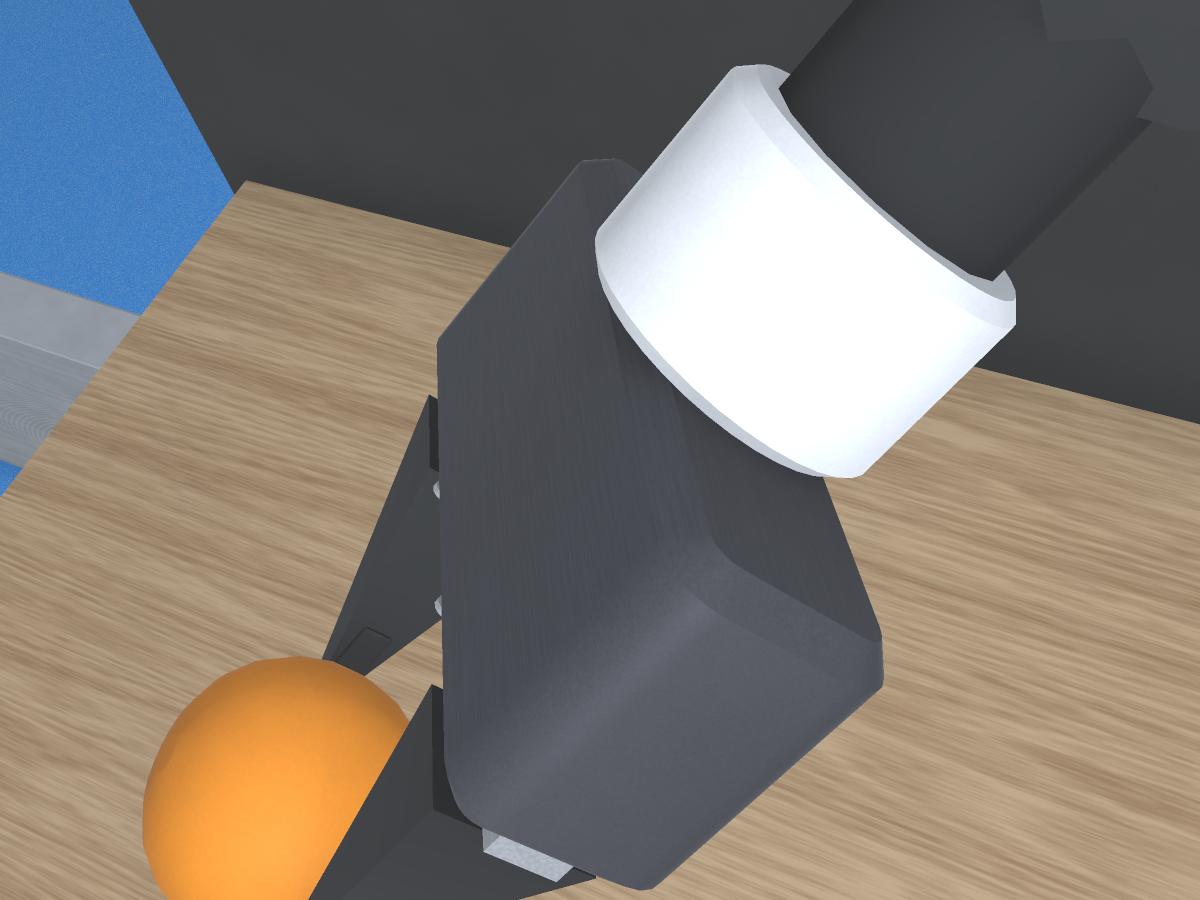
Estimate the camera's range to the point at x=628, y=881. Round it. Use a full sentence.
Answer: The estimated depth of the point at x=628, y=881 from the camera is 9in.
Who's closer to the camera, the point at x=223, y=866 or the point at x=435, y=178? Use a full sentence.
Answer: Between the point at x=435, y=178 and the point at x=223, y=866, the nearer to the camera turns out to be the point at x=223, y=866.
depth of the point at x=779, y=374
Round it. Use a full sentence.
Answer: The z-distance from the camera to the point at x=779, y=374 is 9in.
